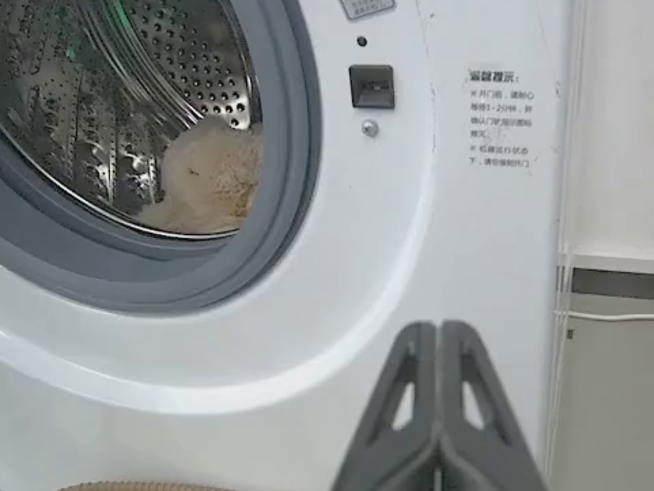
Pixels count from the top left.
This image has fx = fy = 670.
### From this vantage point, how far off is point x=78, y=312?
532mm

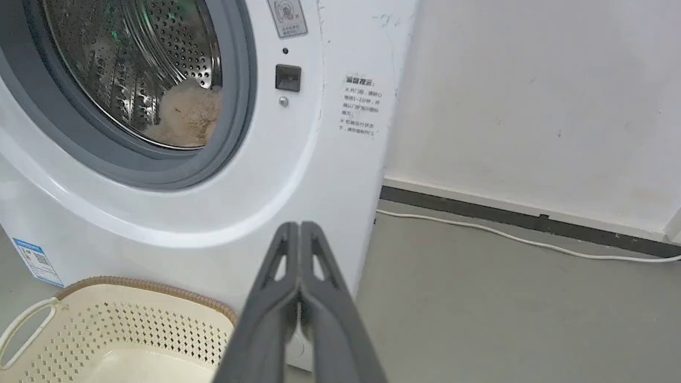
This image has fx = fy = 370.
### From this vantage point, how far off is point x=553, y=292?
808mm

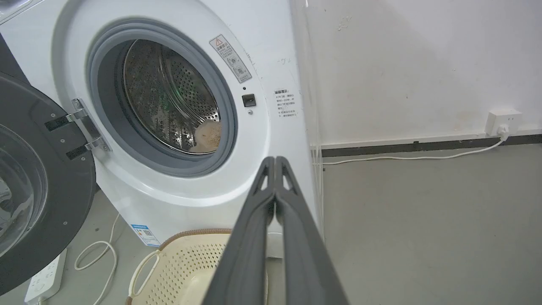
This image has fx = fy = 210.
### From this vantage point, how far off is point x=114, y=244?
802mm

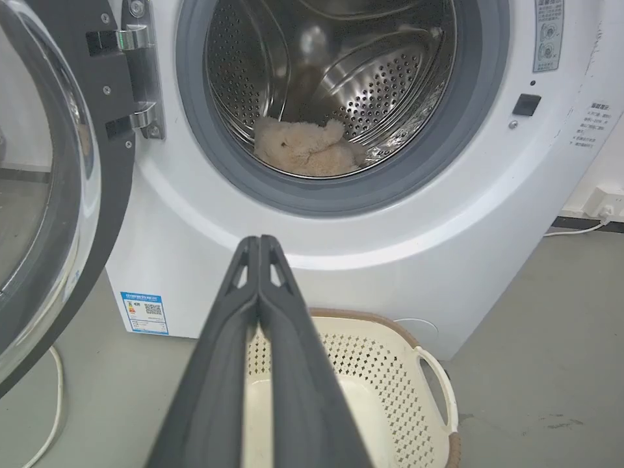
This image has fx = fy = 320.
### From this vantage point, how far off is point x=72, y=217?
215mm

